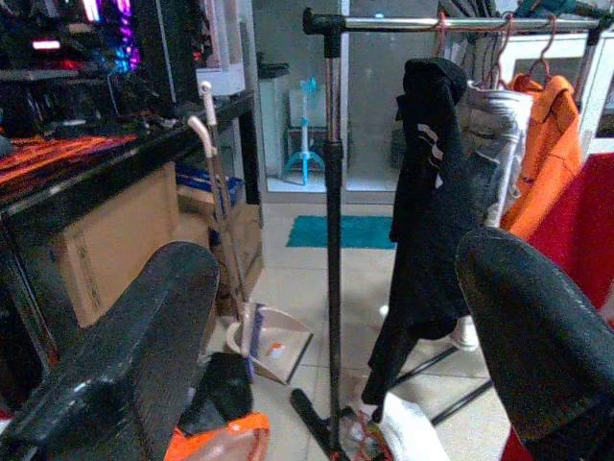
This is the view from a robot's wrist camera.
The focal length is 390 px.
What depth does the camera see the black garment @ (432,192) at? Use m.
Depth: 0.599 m.
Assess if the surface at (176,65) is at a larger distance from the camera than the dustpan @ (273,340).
no
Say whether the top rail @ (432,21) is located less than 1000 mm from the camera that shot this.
yes
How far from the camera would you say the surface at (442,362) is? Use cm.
The surface at (442,362) sits about 112.9 cm away.
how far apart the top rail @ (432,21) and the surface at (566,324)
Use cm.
Around 62.4 cm, point to point.
